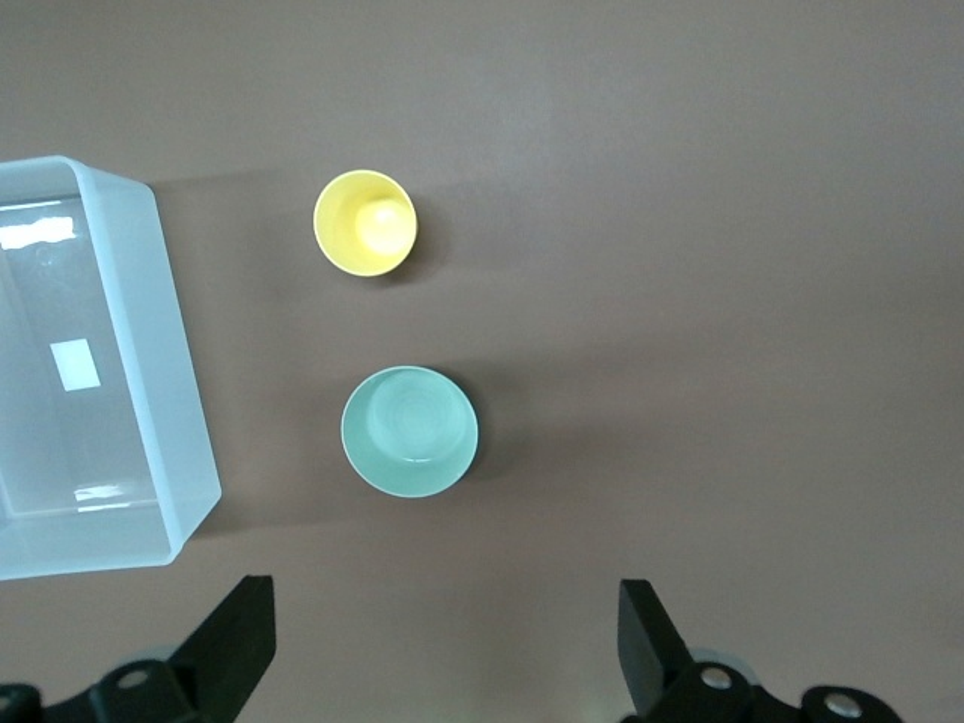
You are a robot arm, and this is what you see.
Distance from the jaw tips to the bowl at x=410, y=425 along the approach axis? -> 15.3 in.
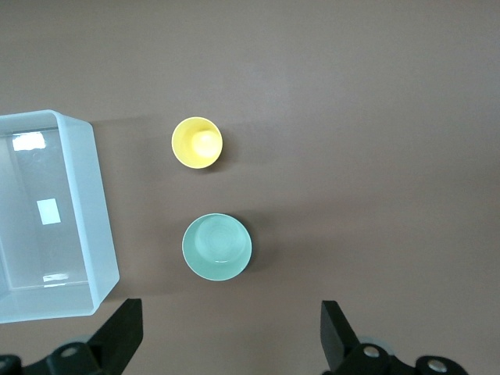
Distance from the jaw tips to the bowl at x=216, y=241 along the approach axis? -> 15.5 in.
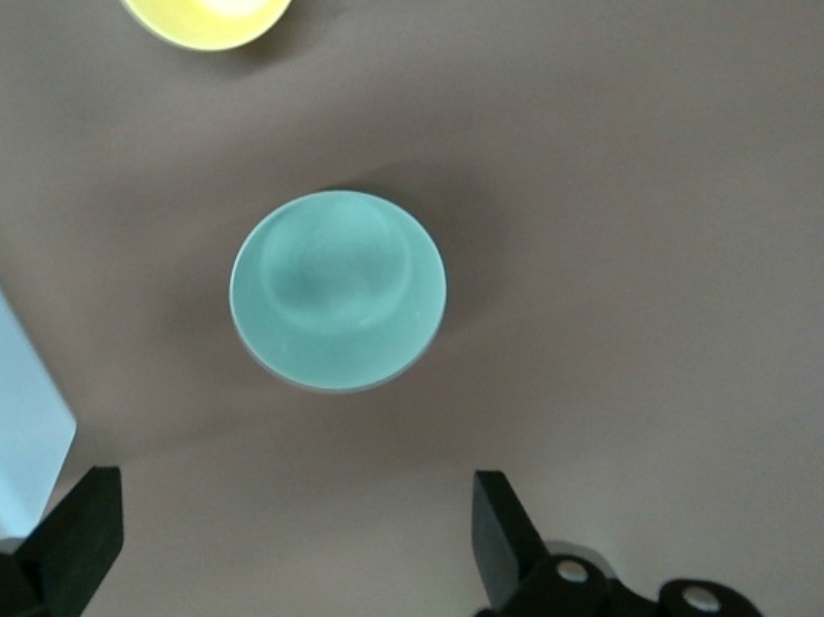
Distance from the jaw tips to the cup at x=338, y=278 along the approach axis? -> 8.4 in.
